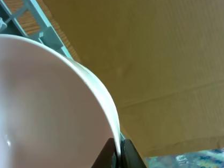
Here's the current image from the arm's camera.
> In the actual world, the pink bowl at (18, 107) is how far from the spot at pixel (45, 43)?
124 millimetres.
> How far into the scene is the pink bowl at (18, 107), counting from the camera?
133 millimetres.
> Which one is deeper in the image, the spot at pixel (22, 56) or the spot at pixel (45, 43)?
The spot at pixel (45, 43).
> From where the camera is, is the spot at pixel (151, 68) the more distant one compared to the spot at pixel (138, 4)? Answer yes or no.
Yes.
